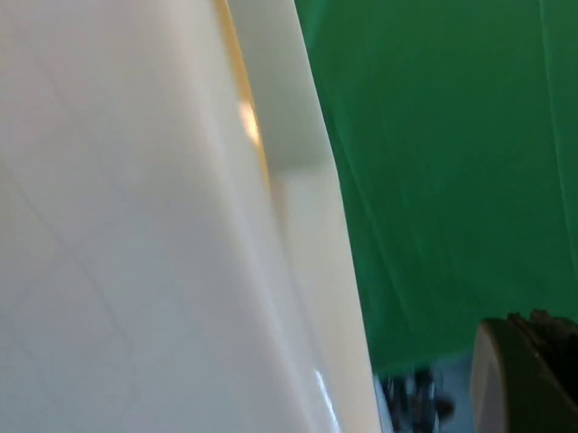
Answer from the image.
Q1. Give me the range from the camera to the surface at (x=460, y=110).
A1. approximately 65.9 centimetres

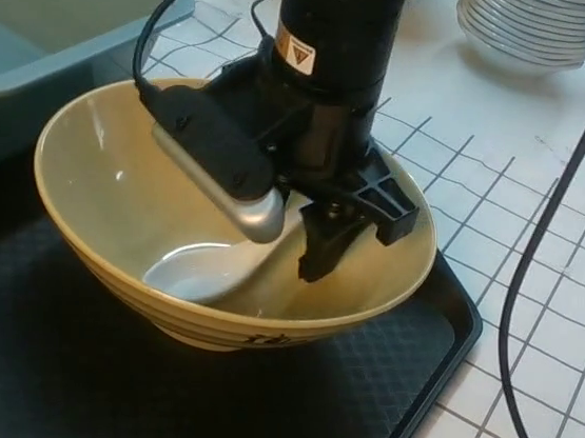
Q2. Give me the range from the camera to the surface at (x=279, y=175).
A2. approximately 47.0 centimetres

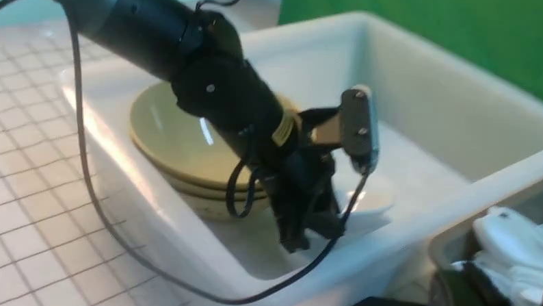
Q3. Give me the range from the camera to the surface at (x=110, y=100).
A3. approximately 72.3 centimetres

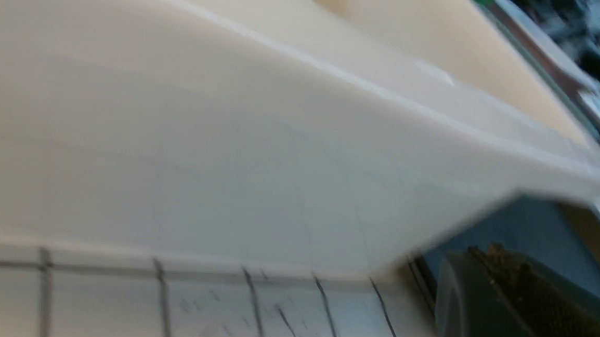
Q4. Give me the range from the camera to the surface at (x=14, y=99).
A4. approximately 13.6 centimetres

